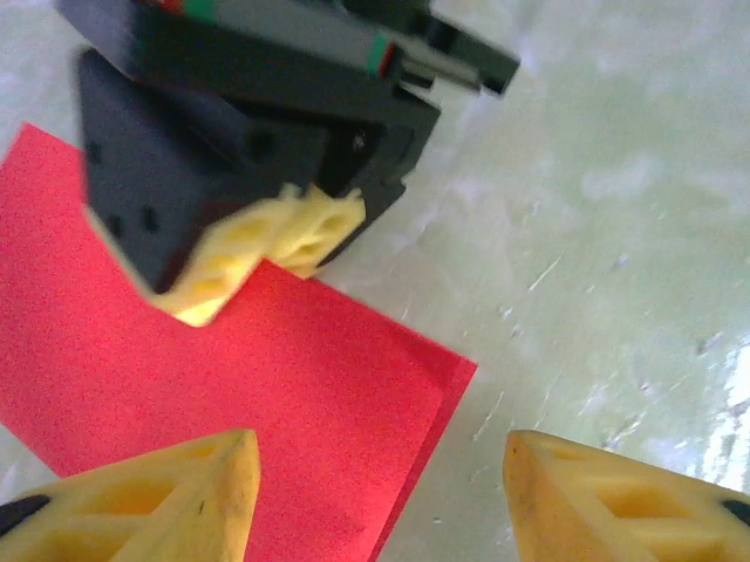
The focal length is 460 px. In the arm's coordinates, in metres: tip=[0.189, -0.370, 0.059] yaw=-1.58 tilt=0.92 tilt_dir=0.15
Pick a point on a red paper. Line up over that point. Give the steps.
Red paper: pixel (347, 397)
Where the gripper would land: (406, 436)
Error right in the image ≈ -0.016 m
Error up in the image ≈ 0.010 m
Image right, in the arm's axes = (cos(yaw), sin(yaw)) = (cos(-1.58), sin(-1.58)) = (-0.009, -1.000)
Image up, in the arm's axes = (-sin(yaw), cos(yaw)) = (1.000, -0.009)
Move = error right × image right + error up × image up = -0.016 × (-0.009, -1.000) + 0.010 × (1.000, -0.009) = (0.010, 0.016) m
Goal = tip + move = (0.189, -0.370) + (0.010, 0.016) = (0.199, -0.354) m
Distance to move = √(0.010² + 0.016²) = 0.019 m
Lined up already (within 0.02 m)? 0.019 < 0.02, so yes
